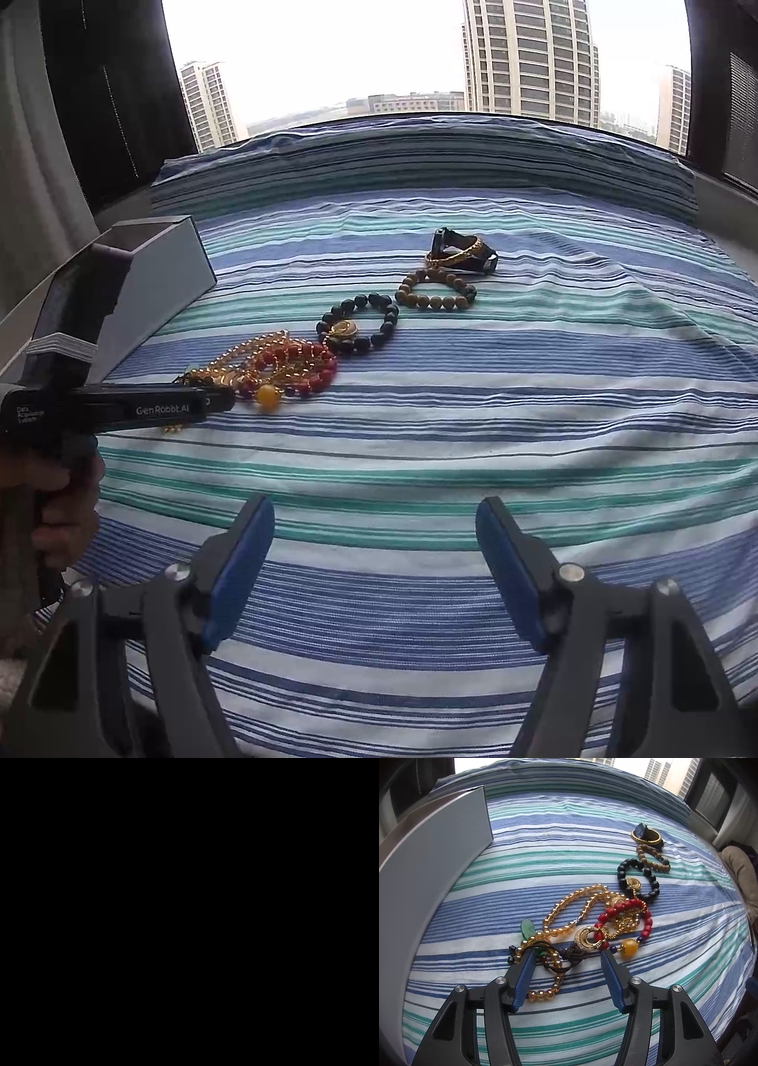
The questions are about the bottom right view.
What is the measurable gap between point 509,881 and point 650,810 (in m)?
0.620

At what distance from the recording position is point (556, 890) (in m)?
0.159

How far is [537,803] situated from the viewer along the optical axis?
285 millimetres

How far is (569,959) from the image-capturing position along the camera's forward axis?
0.391 feet

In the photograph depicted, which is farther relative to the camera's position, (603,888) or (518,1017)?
(603,888)

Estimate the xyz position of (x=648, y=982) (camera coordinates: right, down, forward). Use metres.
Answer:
(0.082, 0.068, 0.121)

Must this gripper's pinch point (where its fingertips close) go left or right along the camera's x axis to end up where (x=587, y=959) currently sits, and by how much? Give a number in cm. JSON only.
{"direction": "right", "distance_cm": 1.9}

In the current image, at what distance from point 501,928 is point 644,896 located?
0.546 ft

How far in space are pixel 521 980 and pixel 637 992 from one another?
2.68 inches

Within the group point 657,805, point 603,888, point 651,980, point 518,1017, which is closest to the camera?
point 518,1017

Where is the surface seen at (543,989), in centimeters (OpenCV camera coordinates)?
(-2.0, 6.2, 11.0)

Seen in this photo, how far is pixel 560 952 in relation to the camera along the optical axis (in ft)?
0.402

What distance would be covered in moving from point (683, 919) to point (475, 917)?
0.877 feet

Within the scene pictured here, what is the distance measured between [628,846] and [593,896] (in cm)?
14.9

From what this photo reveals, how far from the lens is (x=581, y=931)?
131 mm

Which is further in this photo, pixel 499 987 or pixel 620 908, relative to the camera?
pixel 620 908

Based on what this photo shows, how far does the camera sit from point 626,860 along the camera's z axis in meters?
0.189

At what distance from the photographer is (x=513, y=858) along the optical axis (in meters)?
0.177

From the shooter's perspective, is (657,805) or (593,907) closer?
(593,907)

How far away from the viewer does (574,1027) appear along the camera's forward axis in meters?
0.096

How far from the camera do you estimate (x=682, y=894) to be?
7.44 inches

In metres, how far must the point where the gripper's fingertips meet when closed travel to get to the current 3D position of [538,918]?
0.044

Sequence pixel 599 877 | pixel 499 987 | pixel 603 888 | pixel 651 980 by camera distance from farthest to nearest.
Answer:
pixel 599 877
pixel 603 888
pixel 651 980
pixel 499 987

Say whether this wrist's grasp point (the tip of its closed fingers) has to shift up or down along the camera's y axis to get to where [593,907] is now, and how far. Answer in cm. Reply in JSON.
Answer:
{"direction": "up", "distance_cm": 4.3}

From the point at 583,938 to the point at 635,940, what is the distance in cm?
5.0

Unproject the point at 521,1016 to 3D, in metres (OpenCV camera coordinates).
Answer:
(-0.038, 0.084, 0.096)

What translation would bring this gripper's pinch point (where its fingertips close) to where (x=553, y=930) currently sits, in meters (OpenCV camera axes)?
(-0.013, -0.021, 0.002)
